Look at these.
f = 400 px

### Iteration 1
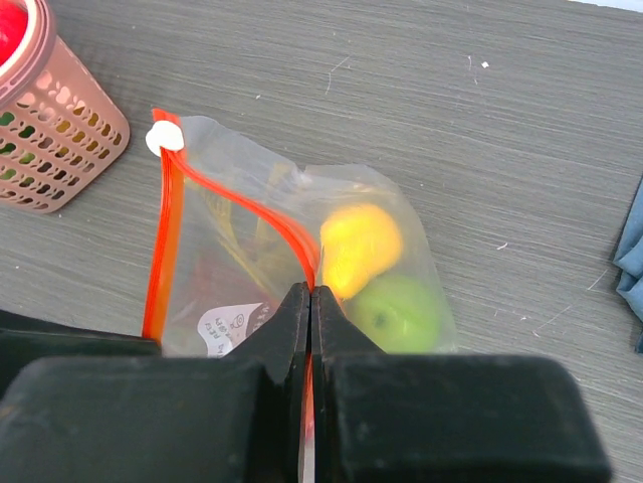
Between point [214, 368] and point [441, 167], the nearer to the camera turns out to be point [214, 368].
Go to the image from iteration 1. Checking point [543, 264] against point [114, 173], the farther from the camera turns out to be point [114, 173].

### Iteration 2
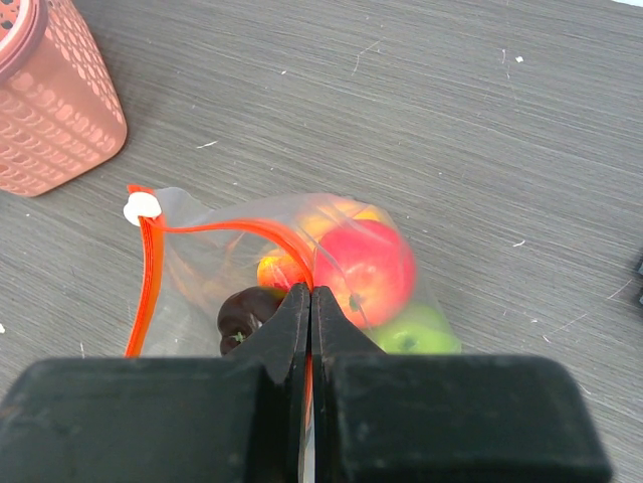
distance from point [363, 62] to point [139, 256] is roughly 32.9 centimeters
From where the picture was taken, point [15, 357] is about 40.1 centimeters away.
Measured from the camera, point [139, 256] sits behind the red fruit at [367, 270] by 14.8 centimeters.
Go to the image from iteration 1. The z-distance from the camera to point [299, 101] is 45.5 centimeters.
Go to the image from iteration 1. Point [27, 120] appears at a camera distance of 33.5 centimeters.
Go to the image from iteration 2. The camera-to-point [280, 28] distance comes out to 47.9 centimeters.
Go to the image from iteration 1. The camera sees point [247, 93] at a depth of 46.5 centimeters.
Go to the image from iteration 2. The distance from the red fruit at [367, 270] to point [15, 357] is 38.1 centimeters.
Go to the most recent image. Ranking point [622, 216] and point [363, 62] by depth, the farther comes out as point [363, 62].
